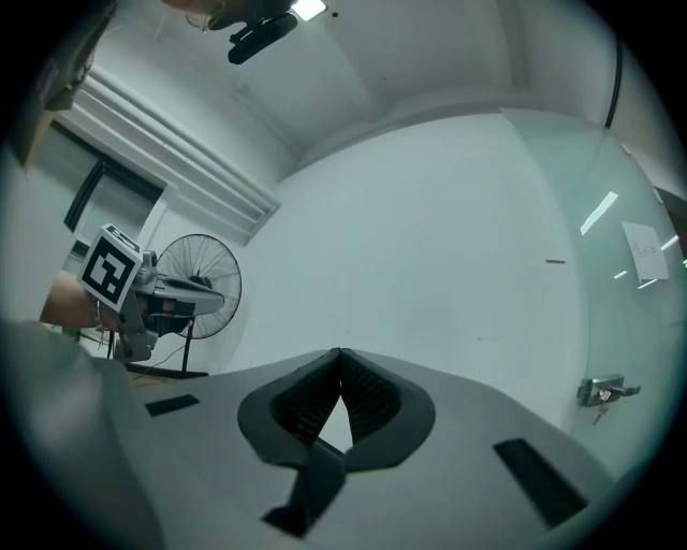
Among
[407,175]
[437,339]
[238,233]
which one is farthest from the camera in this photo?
[238,233]

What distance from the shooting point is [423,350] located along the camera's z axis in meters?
0.481

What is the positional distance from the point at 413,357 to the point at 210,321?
4.496 feet

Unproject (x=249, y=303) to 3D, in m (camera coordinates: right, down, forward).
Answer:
(-0.745, 0.249, 1.189)

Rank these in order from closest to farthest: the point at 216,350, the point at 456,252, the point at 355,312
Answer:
1. the point at 456,252
2. the point at 355,312
3. the point at 216,350

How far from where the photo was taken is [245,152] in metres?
1.522

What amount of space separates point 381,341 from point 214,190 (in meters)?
2.061

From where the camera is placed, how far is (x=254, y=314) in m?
1.090

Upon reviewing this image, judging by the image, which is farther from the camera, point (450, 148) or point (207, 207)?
point (207, 207)

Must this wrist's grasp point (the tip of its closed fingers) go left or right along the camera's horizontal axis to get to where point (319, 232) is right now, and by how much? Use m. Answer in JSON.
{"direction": "left", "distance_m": 0.139}

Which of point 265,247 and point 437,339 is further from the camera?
point 265,247

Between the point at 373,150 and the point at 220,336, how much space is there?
2.130 meters

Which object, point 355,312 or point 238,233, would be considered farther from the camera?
point 238,233

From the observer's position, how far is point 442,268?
53.9 centimetres

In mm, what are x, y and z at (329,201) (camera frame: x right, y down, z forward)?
(-93, -495, 1073)

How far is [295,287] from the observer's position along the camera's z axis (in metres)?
0.936

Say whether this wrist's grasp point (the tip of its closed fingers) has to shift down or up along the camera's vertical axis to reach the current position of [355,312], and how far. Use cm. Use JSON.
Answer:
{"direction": "down", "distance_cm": 11.4}

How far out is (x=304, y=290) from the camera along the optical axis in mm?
888

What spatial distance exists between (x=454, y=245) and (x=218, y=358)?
1.989 metres

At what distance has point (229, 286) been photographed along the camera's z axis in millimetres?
1135

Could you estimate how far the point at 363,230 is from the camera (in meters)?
0.810

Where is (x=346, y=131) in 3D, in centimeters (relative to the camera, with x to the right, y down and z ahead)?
(4.8, -181.4, 170.2)

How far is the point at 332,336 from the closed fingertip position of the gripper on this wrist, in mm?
627

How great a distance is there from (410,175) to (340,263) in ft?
2.011

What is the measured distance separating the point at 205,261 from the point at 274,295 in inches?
25.30

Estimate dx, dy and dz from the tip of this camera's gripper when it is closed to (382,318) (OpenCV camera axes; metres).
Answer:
(0.161, 0.124, 0.494)

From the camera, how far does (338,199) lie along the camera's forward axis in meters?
1.020
